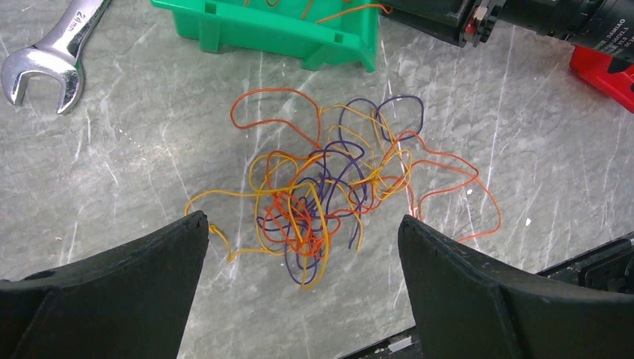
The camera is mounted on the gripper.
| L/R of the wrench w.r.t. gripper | left |
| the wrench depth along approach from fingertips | 13.6 cm |
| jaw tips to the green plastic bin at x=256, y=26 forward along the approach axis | 13.5 cm |
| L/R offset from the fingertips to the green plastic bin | left 3.5 cm |
